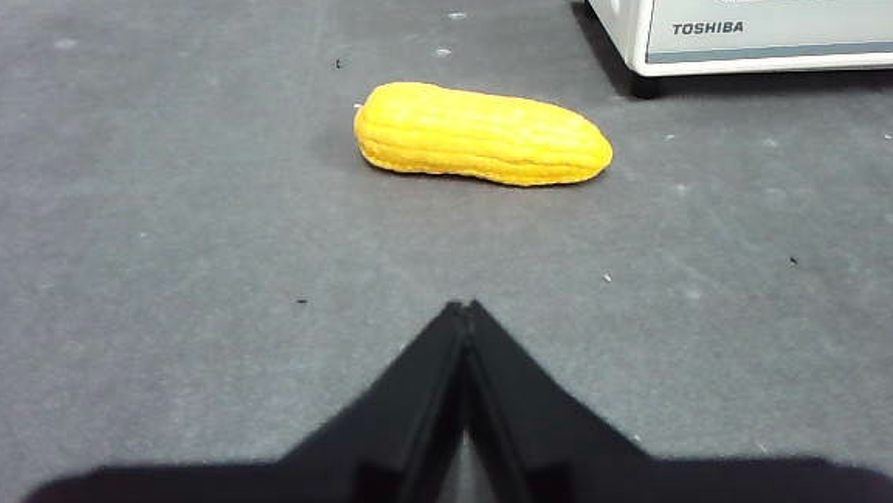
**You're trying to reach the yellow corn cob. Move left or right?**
Left

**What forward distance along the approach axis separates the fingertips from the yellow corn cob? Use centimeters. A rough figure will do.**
Around 24 centimetres

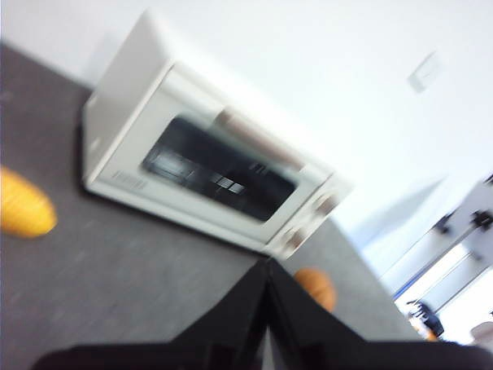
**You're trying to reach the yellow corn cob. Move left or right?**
Left

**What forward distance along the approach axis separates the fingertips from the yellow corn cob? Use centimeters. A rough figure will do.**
Around 21 centimetres

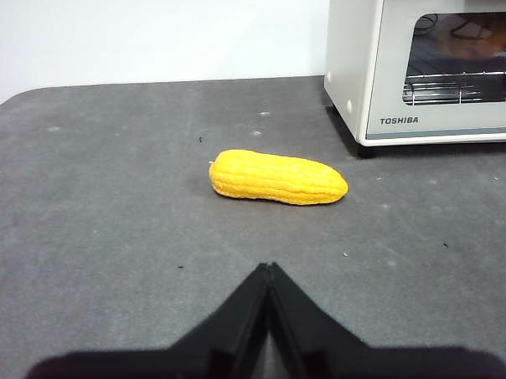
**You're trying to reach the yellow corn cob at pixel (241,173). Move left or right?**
Left

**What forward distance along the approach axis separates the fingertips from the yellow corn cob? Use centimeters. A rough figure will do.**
Around 24 centimetres

